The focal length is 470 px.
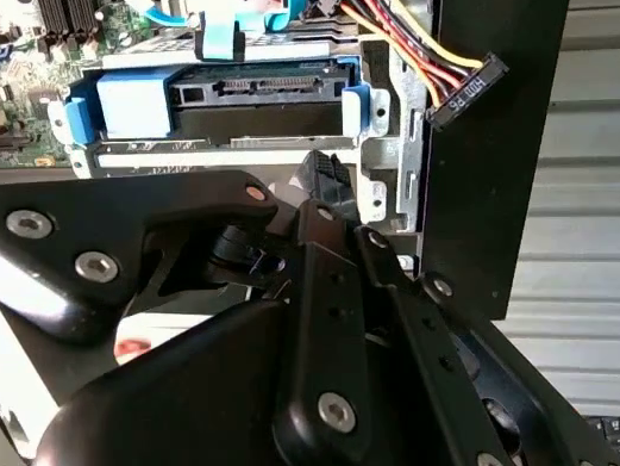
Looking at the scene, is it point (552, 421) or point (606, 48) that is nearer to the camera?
point (552, 421)

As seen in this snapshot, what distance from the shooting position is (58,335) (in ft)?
0.222

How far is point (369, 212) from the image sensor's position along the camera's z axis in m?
0.188

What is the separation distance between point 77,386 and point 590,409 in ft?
1.688

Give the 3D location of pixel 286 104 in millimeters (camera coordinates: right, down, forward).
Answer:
(-9, -48, 173)

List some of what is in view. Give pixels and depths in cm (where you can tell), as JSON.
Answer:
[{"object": "blue cable", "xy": [215, 37]}, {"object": "loose power plug", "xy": [467, 89], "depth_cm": 13.0}, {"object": "drive cage", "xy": [382, 155], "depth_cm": 18.2}]

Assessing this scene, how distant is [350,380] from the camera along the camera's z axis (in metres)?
0.075

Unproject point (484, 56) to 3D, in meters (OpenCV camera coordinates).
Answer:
(0.052, -0.052, 0.140)

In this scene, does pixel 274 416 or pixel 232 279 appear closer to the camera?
pixel 274 416

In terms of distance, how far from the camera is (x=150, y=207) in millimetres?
92

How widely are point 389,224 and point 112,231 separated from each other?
0.122 meters

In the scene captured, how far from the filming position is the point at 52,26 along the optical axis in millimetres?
285

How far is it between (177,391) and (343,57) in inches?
5.44

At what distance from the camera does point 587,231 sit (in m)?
0.364

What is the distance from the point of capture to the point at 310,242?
10.6 cm

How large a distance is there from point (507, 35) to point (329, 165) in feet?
0.214

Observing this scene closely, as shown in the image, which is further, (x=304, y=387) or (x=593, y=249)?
(x=593, y=249)

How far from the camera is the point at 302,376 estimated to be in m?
0.070
